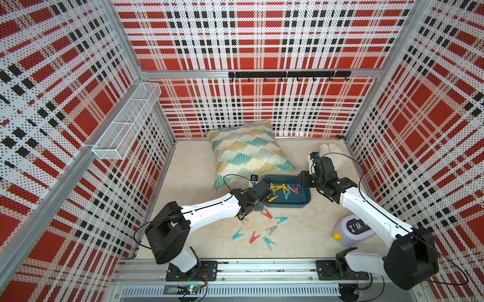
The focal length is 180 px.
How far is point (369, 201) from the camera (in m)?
0.52
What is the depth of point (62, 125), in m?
0.55
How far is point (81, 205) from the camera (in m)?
0.61
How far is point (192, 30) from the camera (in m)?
0.79
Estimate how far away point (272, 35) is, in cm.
80.3
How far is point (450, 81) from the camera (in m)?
0.63
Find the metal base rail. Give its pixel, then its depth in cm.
(238, 281), 73.6 cm
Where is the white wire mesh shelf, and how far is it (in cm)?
(117, 141), 70.6 cm
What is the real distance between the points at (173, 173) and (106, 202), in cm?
39.1
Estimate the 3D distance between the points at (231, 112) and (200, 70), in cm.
30.2
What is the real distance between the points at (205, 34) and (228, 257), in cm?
96.5
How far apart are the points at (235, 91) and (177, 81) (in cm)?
30.3
